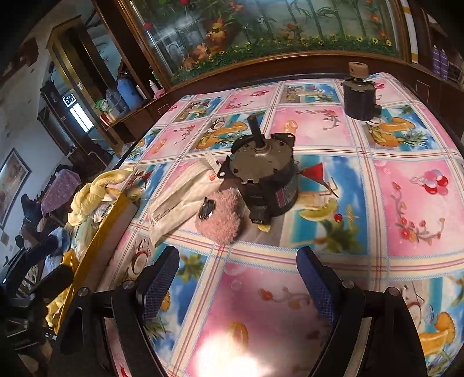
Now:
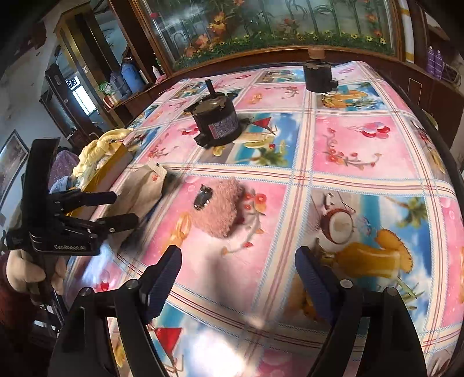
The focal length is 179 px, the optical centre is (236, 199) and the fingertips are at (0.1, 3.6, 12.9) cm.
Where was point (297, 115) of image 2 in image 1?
[353, 161]
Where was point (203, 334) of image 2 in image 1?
out of view
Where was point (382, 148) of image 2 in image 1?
[445, 209]
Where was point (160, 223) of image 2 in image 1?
[202, 330]
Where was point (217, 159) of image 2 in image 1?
[264, 237]
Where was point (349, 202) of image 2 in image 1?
[420, 292]
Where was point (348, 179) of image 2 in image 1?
[420, 262]
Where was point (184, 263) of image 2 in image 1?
out of view
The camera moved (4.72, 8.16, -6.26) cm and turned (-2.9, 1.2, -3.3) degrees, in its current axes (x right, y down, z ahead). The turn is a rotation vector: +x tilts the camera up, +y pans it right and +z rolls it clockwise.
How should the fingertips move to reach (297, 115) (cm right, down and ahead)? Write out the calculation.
Match in image 1: (353, 161)
Lens distortion: too large to triangulate
Depth ≈ 24.3 cm
Right of the camera ≈ 9.4 cm
Down from the camera ≈ -12.9 cm
From the fingertips = (right, down, depth) - fingertips = (9.4, -12.9, 24.3) - (0.1, 3.6, 12.9) = (9.3, -16.5, 11.4) cm
Would the fingertips close on that exact spot? no
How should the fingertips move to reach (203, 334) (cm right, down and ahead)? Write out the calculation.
Match in image 1: out of view, so can't triangulate
Depth ≈ 11.1 cm
Right of the camera ≈ -2.7 cm
Down from the camera ≈ 10.8 cm
From the fingertips = (right, down, depth) - fingertips = (-2.7, 10.8, 11.1) - (0.1, 3.6, 12.9) = (-2.8, 7.2, -1.8) cm
Would the fingertips close on that exact spot? no
